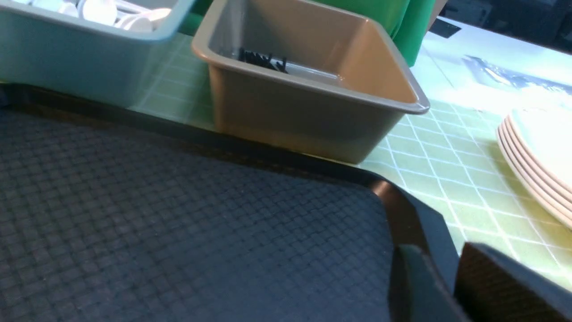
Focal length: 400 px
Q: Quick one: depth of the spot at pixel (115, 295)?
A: 24.8 cm
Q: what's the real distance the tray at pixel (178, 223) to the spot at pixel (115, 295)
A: 7.3 cm
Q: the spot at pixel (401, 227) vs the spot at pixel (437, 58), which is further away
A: The spot at pixel (437, 58)
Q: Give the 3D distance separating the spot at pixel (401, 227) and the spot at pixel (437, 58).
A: 61.2 cm
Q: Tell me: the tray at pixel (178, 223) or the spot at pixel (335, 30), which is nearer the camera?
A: The tray at pixel (178, 223)
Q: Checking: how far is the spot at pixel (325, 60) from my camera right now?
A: 63.4 cm
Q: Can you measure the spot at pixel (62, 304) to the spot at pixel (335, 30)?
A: 50.8 cm
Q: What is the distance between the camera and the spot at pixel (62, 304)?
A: 23.5 cm
